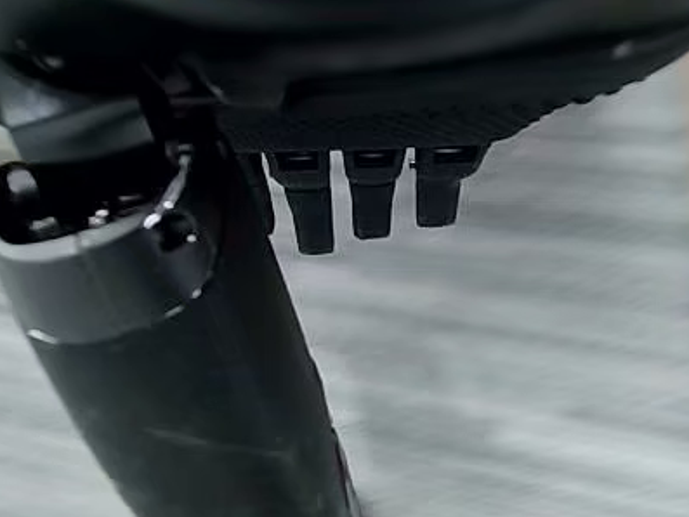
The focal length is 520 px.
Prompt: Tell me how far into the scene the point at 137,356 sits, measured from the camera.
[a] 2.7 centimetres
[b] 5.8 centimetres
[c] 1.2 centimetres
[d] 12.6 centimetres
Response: b

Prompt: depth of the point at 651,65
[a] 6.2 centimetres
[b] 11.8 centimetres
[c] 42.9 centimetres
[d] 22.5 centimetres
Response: a

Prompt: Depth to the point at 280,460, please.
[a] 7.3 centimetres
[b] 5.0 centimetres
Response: a

